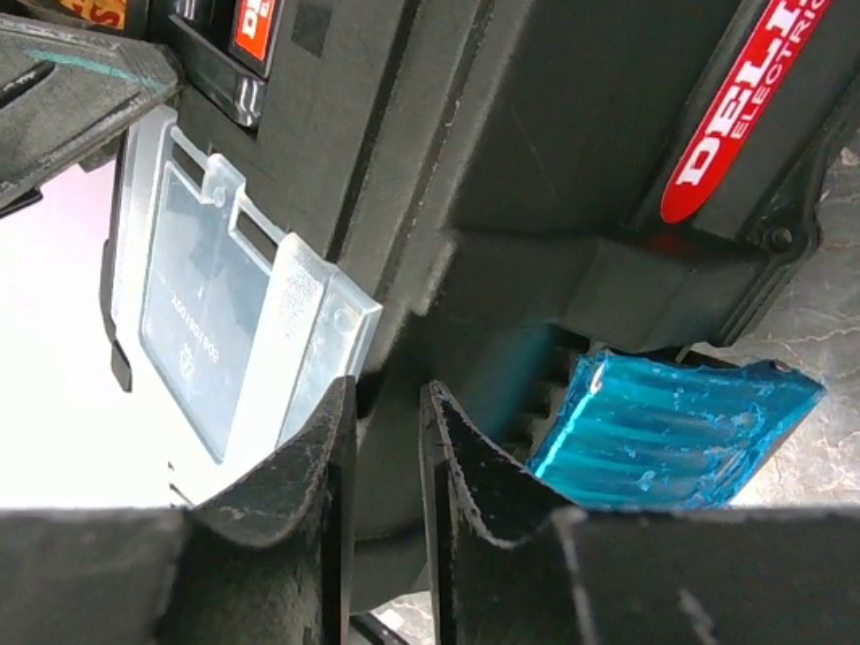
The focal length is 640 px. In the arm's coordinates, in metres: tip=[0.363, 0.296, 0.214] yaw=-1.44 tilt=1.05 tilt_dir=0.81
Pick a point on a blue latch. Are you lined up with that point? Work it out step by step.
Blue latch: at (676, 432)
Spot straight below the gripper: (389, 394)
Offset right in the image ≈ 0.036 m
Offset up in the image ≈ -0.019 m
Image right, in the arm's axes = (cos(yaw), sin(yaw)) = (cos(-1.44), sin(-1.44)) = (0.130, -0.991)
Image up, in the arm's axes = (-sin(yaw), cos(yaw)) = (0.991, 0.130)
Move = offset right × image right + offset up × image up = 0.036 × (0.130, -0.991) + (-0.019) × (0.991, 0.130) = (-0.014, -0.038) m
New position = tip + move = (0.363, 0.296) + (-0.014, -0.038) = (0.349, 0.258) m
Length of the move = √((-0.014)² + (-0.038)²) = 0.040 m
Lined up (within 0.02 m)? 0.040 ≥ 0.02, so no
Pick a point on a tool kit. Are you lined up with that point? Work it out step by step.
Tool kit: at (531, 123)
Spot straight below the gripper: (389, 394)
Offset right in the image ≈ 0.036 m
Offset up in the image ≈ 0.058 m
Image right, in the arm's axes = (cos(yaw), sin(yaw)) = (cos(-1.44), sin(-1.44)) = (0.130, -0.991)
Image up, in the arm's axes = (-sin(yaw), cos(yaw)) = (0.991, 0.130)
Move = offset right × image right + offset up × image up = 0.036 × (0.130, -0.991) + 0.058 × (0.991, 0.130) = (0.062, -0.028) m
New position = tip + move = (0.363, 0.296) + (0.062, -0.028) = (0.425, 0.268) m
Length of the move = √(0.062² + (-0.028)²) = 0.068 m
Lined up (within 0.02 m)? 0.068 ≥ 0.02, so no
